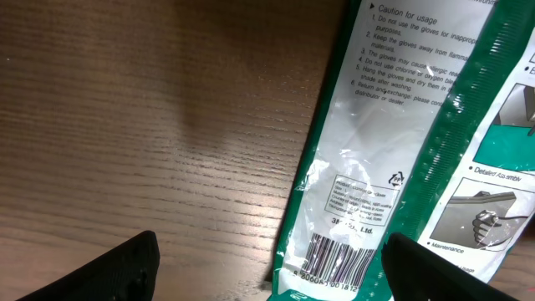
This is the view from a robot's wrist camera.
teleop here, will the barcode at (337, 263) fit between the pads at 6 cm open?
Yes
